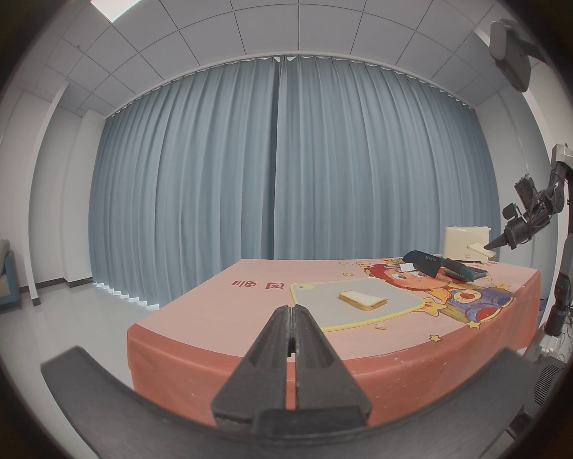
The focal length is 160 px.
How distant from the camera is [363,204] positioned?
1179 mm

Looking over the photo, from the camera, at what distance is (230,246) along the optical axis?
4.089ft

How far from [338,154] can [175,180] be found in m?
1.491

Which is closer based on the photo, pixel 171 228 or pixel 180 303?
pixel 180 303

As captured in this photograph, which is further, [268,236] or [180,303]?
[268,236]

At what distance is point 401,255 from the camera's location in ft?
3.873

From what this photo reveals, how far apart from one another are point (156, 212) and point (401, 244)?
2339 millimetres

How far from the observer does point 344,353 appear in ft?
0.494

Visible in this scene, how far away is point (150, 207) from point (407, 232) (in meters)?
2.468

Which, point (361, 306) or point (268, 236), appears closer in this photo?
point (361, 306)

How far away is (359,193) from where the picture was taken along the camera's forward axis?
1.180m

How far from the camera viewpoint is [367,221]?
1.179m

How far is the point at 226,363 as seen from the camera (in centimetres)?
13.5

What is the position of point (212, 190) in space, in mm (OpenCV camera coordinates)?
(-645, -344, 1257)

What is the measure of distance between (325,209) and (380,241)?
536 mm

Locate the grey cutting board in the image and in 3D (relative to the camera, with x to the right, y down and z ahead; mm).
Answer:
(322,299), at (74, 145, 304)

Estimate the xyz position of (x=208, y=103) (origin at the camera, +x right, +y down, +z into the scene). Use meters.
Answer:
(-0.800, -1.291, 1.223)

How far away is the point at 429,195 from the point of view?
114.5cm

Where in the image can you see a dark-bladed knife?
[435, 264]
